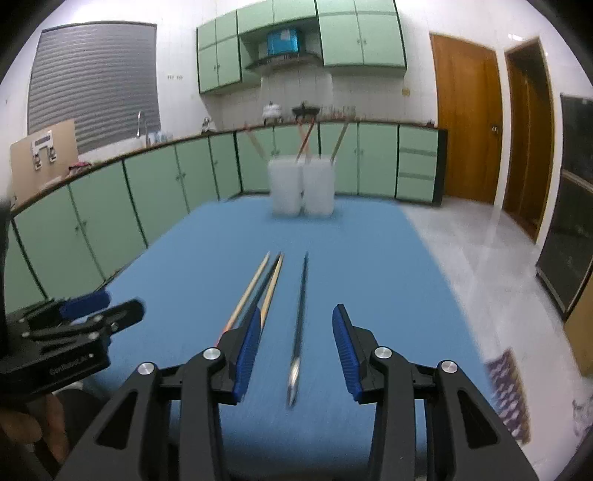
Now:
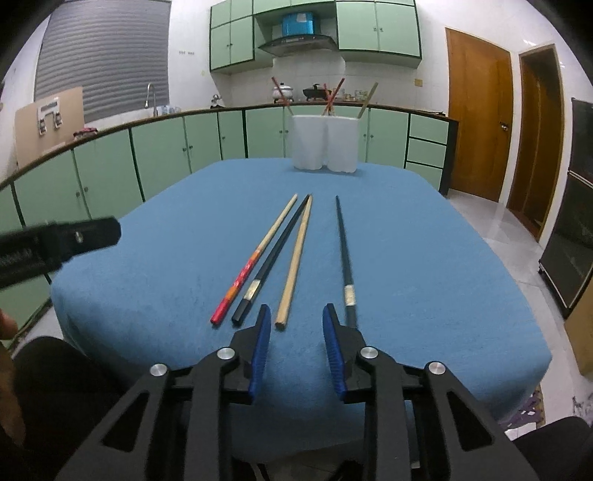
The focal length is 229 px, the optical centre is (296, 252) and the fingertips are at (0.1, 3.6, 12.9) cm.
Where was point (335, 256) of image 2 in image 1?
[292, 329]
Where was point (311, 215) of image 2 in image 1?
[278, 281]
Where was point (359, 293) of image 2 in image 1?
[304, 366]
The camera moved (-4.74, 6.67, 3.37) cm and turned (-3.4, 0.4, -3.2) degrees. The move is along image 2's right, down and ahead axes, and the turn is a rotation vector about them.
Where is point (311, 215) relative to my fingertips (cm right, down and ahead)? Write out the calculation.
Match in image 1: (278, 281)
Lens distortion: small
Corrected for the turn = (278, 281) rotated by (3.4, -0.4, 3.2) degrees = (275, 266)
Parallax in y = 266 - 215 = 51 px
Pixels from centre = 266 - 252 = 14 px
Depth = (focal length × move down - pixels from centre × move ahead) / parallax = (229 × 6.67 - 14 × 3.37) / 51 = (1527.43 - 47.18) / 51 = 1480.25 / 51 = 29.0 cm
Right of the camera = (x - centre x) × depth / focal length = (311 - 296) × 29.0 / 229 = 1.9 cm
Down from the camera = (y - centre y) × depth / focal length = (215 - 252) × 29.0 / 229 = -4.7 cm
From the fingertips = (right, down, depth) - fingertips = (1.9, -4.7, 29.0) - (0.1, 3.6, 12.9) = (1.8, -8.3, 16.1) cm
Between the fingers? no
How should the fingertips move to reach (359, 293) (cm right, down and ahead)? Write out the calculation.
Match in image 1: (304, 366)
Lens distortion: small
Corrected for the turn = (304, 366) rotated by (3.4, -0.4, 3.2) degrees = (296, 350)
Parallax in x = 296 - 359 = -63 px
Pixels from centre = 296 - 296 = 0 px
Depth = (focal length × move right - pixels from centre × move ahead) / parallax = (229 × (-4.74) - 0 × 3.37) / (-63) = (-1085.46 - 0) / (-63) = -1085.46 / (-63) = 17.2 cm
Right of the camera ≈ 4.9 cm
Down from the camera ≈ 3.3 cm
From the fingertips = (right, down, depth) - fingertips = (4.9, 3.3, 17.2) - (0.1, 3.6, 12.9) = (4.8, -0.3, 4.3) cm
Between the fingers? no
